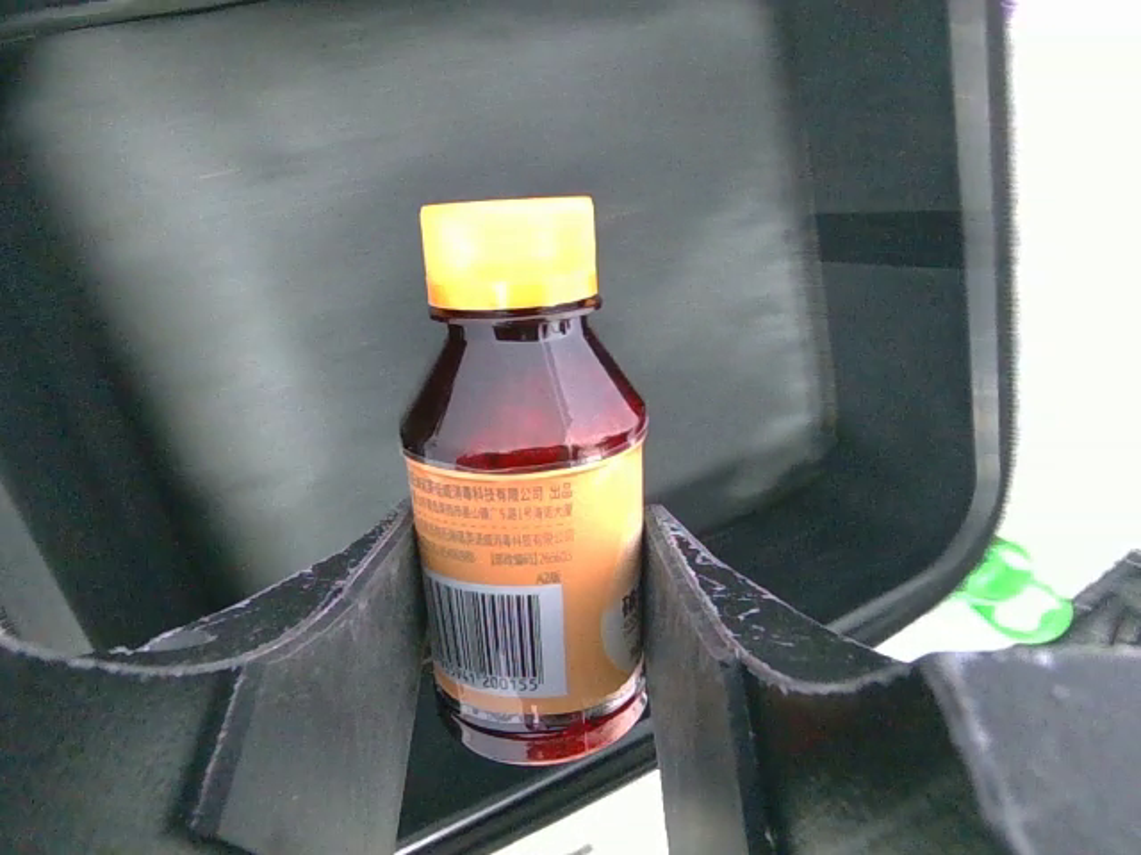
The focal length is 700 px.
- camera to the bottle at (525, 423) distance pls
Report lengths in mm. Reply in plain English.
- The bottle at (525, 423) sits 107 mm from the camera.
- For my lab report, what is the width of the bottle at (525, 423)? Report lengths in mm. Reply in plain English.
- Side to side, the width of the bottle at (525, 423) is about 39 mm.
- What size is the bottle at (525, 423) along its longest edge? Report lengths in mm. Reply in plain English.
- Taking its longest dimension, the bottle at (525, 423) measures about 94 mm.
